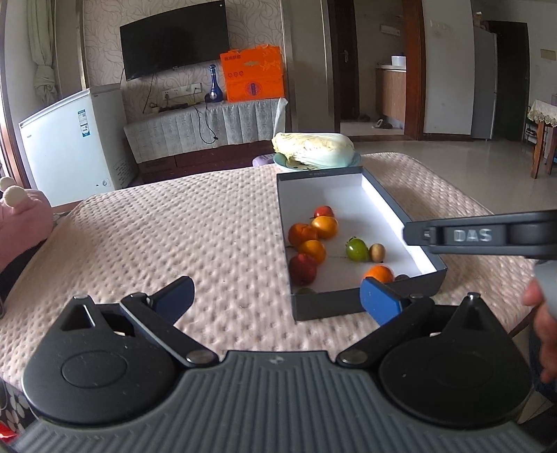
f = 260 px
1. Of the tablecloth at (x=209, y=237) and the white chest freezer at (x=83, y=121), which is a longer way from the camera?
white chest freezer
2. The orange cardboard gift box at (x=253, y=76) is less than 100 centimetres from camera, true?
No.
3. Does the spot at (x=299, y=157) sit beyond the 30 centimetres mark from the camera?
Yes.
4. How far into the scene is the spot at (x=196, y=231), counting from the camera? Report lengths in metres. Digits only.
0.423
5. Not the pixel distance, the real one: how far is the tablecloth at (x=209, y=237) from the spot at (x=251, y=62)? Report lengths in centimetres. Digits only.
155.9
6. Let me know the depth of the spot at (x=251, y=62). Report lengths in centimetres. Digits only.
152.8
